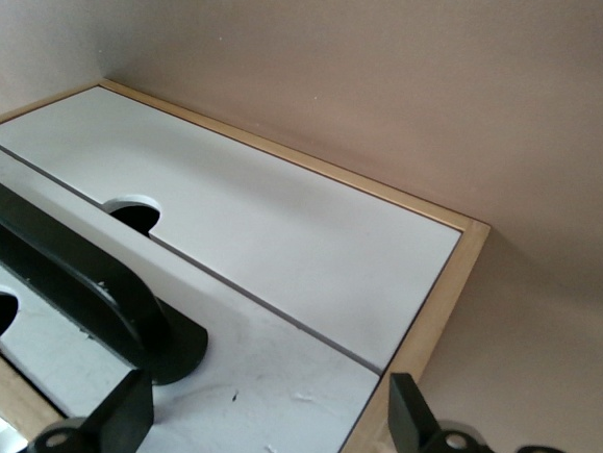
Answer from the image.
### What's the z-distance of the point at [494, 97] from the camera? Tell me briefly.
The point at [494, 97] sits 18.1 centimeters from the camera.

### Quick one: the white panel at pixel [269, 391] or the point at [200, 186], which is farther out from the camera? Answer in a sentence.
Between the point at [200, 186] and the white panel at pixel [269, 391], the one lying at greater depth is the point at [200, 186].

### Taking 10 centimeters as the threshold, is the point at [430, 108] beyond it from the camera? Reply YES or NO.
YES

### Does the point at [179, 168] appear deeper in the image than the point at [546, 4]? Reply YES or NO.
YES

